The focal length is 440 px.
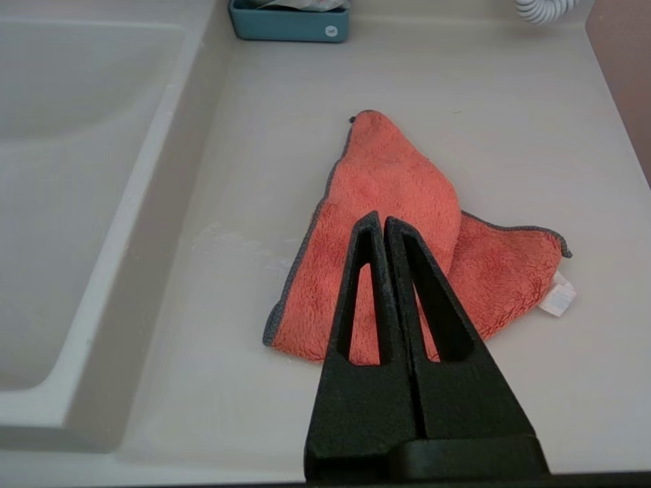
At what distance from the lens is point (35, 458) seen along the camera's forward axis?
0.260 m

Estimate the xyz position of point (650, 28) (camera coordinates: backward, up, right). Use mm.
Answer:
(-398, 209, 315)

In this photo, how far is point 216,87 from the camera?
1.259 ft

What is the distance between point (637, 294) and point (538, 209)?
9.0 centimetres

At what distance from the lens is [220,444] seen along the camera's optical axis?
0.260 metres

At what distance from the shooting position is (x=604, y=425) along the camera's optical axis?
249 millimetres

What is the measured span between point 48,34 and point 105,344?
0.949 ft

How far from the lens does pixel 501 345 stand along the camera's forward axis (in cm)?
27.6

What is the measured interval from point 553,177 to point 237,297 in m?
0.258

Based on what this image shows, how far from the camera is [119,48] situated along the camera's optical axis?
37.6cm

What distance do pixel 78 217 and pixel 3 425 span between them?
21.5 cm

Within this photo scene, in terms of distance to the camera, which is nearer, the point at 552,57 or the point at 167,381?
the point at 167,381

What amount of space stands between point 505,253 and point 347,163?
0.403ft

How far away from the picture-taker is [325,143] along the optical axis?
359mm

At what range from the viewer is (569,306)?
28.5 centimetres

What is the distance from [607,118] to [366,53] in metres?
0.221

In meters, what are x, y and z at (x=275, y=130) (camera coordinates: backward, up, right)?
(-0.368, 0.095, -0.041)

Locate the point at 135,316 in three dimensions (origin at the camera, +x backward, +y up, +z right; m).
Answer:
(-0.276, -0.045, -0.116)

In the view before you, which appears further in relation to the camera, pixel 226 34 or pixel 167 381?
pixel 226 34

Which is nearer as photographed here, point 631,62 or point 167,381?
point 167,381

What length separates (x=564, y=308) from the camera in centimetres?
28.1
